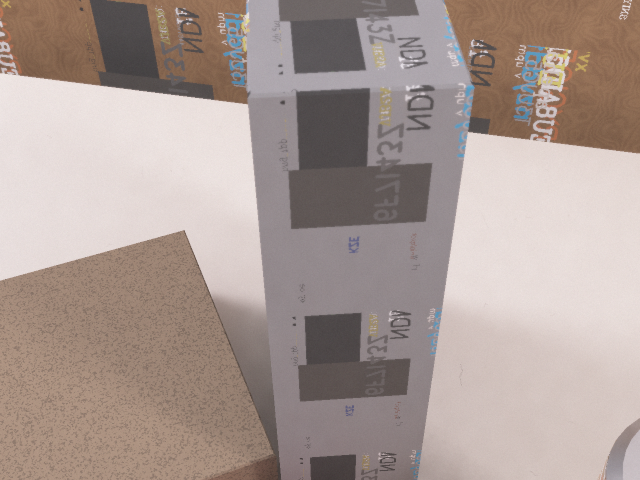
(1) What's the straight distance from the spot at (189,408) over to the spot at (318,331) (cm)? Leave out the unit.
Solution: 11.6
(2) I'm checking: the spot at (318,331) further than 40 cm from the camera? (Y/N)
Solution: N
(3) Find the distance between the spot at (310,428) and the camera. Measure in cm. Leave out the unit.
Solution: 30.9
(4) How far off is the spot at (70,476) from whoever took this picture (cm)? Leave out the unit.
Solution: 33.6
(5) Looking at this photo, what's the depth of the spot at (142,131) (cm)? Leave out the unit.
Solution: 58.1
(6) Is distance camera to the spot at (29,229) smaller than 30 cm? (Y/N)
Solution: N
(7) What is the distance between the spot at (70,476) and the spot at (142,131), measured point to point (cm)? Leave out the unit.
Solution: 30.1
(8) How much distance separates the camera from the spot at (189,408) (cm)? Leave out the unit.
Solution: 35.9
